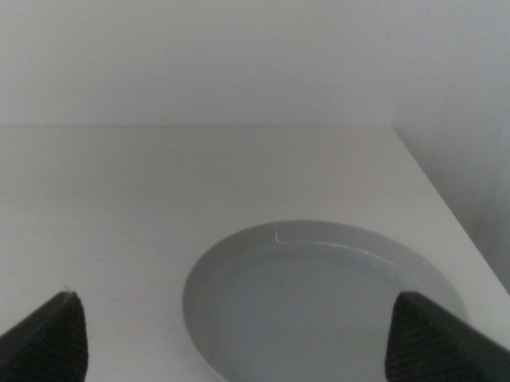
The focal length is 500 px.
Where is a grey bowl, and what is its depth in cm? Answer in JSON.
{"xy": [326, 302], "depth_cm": 35.3}
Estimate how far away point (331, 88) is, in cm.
60.1
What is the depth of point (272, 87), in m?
0.60
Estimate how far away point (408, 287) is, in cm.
36.3
